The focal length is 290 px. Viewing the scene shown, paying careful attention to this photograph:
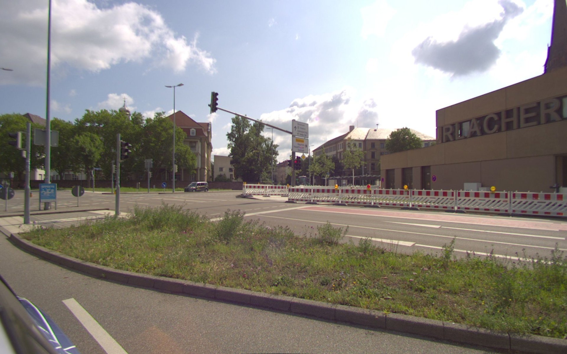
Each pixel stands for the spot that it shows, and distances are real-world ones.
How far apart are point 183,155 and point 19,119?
135 ft

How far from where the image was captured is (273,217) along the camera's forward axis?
12.0 meters

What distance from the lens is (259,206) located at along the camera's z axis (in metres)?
17.0

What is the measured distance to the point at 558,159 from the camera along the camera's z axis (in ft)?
53.9

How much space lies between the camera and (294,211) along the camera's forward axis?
46.1ft

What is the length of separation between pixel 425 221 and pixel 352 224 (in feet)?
9.13

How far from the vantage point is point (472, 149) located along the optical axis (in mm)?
22020

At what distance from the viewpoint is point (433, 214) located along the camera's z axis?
12.3 meters

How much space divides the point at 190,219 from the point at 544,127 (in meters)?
20.3

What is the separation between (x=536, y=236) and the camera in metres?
7.69

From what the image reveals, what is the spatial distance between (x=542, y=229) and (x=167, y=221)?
11.1 meters

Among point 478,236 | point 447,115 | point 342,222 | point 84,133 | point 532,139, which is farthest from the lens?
point 84,133

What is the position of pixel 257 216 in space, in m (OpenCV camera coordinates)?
(-0.94, 1.66, 12.57)

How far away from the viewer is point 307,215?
12.5 metres

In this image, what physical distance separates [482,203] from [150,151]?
214ft

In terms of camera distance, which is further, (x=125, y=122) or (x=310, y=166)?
(x=125, y=122)

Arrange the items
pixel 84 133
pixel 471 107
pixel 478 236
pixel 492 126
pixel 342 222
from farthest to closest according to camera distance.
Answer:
pixel 84 133 > pixel 471 107 > pixel 492 126 > pixel 342 222 > pixel 478 236

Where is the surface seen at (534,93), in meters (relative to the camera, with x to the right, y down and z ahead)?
(15.25, -4.77, 17.60)

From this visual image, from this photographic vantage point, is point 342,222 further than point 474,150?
No

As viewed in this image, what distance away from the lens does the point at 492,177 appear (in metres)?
20.5

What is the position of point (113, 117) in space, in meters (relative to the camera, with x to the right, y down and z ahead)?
(-40.22, -13.86, 71.51)

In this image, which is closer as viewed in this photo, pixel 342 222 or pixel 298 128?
pixel 342 222

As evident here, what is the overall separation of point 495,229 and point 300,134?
1564 cm
